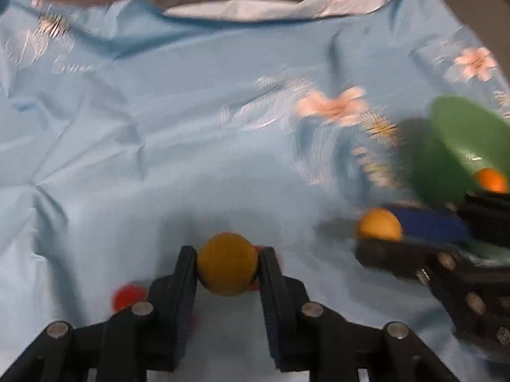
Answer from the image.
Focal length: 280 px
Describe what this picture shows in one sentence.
Black robot grippers are working over a light blue cloth with a flower pattern, with small round orange and red objects and a green bowl in view.
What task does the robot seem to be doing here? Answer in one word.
Grasping
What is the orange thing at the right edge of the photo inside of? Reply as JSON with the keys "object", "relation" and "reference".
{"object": "orange thing", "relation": "in", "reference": "green bowl"}
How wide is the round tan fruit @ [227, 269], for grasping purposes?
1.0 inches
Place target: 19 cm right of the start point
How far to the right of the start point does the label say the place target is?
The label puts the place target 19 cm to the right of the start point.
